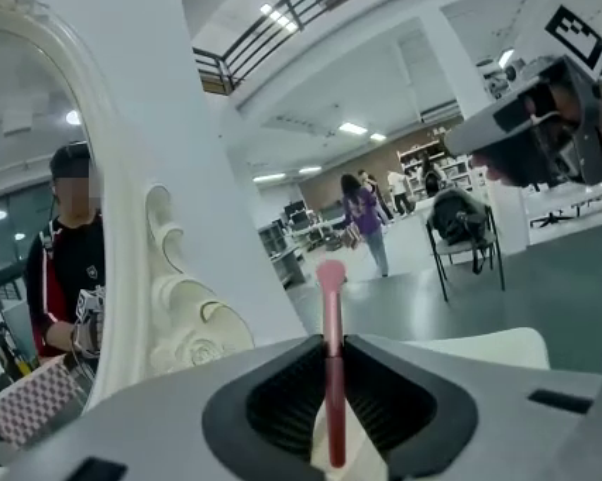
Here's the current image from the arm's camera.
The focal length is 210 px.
Determine the additional camera distance of the surface at column 324, row 54 over the surface at column 248, row 241. I need it in meters. No need to be exact. Reply in plain English.

About 1.3 metres.

Say the depth of the surface at column 458, row 302. I need it in meters. No need to be exact. Reply in plain English.

Looks like 1.4 metres.

Which one's nearer, the surface at column 207, row 358 or the surface at column 212, row 65? Reply in plain English.

Closer: the surface at column 207, row 358

Give me the depth of the surface at column 315, row 52. I need it in meters. No need to be exact. Reply in plain English.

Estimated at 1.8 metres.

Give the depth of the surface at column 309, row 90 relative to the camera. I need it in meters. No need to be exact. Reply in plain English.

Approximately 2.4 metres.

